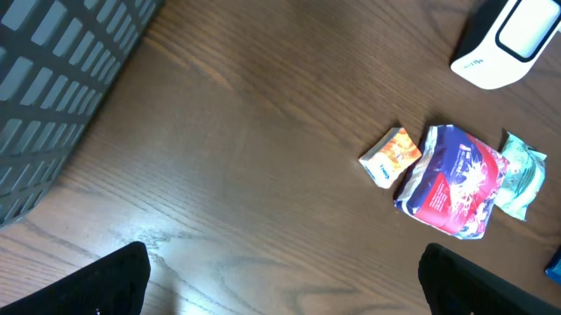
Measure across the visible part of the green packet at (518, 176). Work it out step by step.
Physical size ≈ 11.1 cm
Endpoints: (505, 211), (530, 147)
Apparent size = √((530 - 505)² + (211 - 147)²) = 69 px
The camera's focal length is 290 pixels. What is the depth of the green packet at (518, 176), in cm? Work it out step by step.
Distance = focal length · physical size / apparent size = 290 · 11.1 / 69 = 46.7 cm
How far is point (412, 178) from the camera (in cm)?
39.9
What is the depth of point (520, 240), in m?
0.481
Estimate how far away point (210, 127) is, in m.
0.361
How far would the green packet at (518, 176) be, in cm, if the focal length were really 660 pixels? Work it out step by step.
Distance = focal length · physical size / apparent size = 660 · 11.1 / 69 = 106.2 cm
